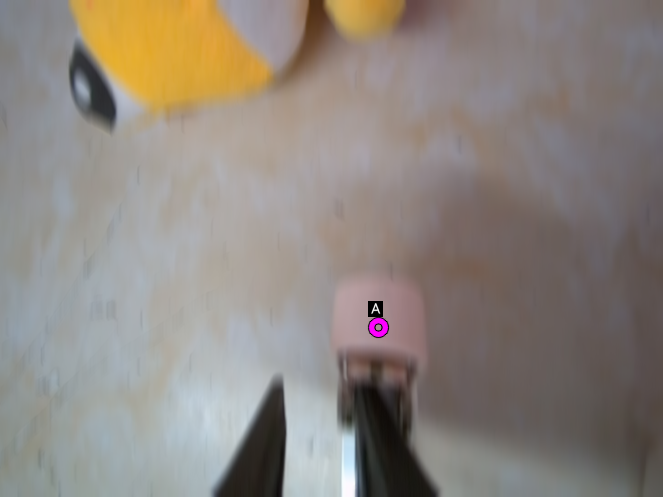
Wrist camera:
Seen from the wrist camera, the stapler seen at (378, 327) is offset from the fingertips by 13 millimeters to the right.
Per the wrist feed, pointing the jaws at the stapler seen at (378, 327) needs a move up.
